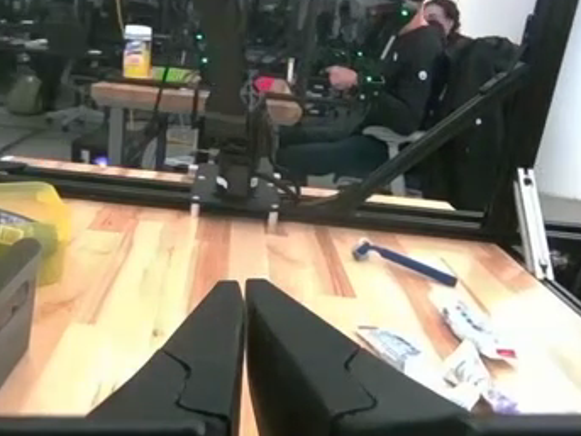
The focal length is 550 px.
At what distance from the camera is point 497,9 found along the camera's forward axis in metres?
3.806

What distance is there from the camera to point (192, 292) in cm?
53.3

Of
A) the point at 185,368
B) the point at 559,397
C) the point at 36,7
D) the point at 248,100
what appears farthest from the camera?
the point at 36,7

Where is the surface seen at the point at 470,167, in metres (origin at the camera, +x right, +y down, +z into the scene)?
(0.270, -0.079, 0.900)

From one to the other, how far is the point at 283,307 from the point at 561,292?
649mm

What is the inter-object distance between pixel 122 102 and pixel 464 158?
1.373 m

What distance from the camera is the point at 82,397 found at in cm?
36.3

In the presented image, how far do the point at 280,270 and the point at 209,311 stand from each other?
526mm

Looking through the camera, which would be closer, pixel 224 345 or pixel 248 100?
pixel 224 345

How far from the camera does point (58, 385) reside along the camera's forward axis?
1.213 feet

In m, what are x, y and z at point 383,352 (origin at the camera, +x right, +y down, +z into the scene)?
(0.073, 0.109, 0.471)

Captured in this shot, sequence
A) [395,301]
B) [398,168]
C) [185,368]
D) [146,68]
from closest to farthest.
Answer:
1. [185,368]
2. [395,301]
3. [398,168]
4. [146,68]

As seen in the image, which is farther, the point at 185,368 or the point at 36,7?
the point at 36,7

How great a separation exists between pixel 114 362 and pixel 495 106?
1.955 feet

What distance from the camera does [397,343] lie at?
483mm

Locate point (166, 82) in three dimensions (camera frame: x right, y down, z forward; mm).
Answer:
(-473, -518, 2040)

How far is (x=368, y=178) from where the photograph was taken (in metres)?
0.795

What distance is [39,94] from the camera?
421.9cm

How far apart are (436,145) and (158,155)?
7.365 ft

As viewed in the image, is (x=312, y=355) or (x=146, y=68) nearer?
(x=312, y=355)

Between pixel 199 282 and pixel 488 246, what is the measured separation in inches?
16.81

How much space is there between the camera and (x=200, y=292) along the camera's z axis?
0.536 m

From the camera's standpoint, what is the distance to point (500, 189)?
0.794 meters
